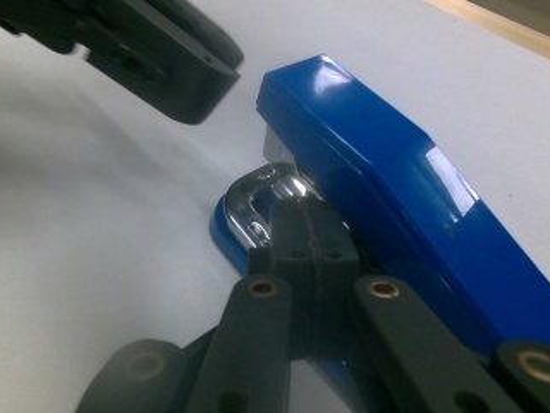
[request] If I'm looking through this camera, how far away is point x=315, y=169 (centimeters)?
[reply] Roughly 9.1 centimeters from the viewpoint.
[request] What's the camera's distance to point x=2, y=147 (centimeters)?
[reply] Point x=2, y=147 sits about 15.2 centimeters away.
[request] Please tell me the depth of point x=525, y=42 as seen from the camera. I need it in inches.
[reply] Estimated at 12.4 inches.
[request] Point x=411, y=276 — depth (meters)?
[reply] It's about 0.081 meters away.
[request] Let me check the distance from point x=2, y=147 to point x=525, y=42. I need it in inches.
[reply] It comes to 14.9 inches.
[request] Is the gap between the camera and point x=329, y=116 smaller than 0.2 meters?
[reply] yes
